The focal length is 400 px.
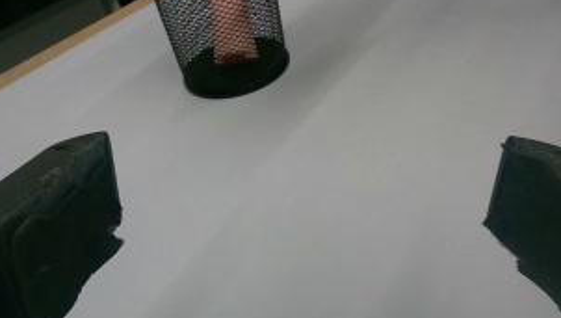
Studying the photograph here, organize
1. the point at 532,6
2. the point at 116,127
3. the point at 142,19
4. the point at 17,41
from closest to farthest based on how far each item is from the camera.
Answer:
the point at 116,127 → the point at 532,6 → the point at 142,19 → the point at 17,41

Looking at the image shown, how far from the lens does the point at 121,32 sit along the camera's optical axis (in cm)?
42.9

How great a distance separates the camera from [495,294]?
5.77 inches

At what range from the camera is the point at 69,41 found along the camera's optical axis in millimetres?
489

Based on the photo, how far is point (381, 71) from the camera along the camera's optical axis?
0.912ft

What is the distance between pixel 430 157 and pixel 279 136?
86mm

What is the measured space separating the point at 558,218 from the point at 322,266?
10.9cm

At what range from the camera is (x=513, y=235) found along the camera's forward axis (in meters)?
0.083

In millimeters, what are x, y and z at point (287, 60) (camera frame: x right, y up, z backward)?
(5, 74, -306)

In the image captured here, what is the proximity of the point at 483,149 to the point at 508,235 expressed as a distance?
13.4cm

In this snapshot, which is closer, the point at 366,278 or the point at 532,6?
the point at 366,278

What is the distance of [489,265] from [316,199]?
0.079 metres

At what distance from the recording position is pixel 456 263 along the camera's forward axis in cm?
15.9

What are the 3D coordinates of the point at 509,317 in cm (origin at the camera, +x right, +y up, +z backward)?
(8.0, -5.5, -14.0)

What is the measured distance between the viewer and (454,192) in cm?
18.7

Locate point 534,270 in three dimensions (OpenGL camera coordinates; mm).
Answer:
(49, -22, -78)

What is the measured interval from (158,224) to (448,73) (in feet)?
0.658

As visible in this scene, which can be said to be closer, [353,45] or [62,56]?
[353,45]

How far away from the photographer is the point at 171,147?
0.255m

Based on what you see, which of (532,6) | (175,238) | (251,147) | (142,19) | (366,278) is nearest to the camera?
(366,278)

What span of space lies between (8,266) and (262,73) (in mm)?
239

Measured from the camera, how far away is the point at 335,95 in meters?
0.266

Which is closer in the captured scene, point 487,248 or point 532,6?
point 487,248
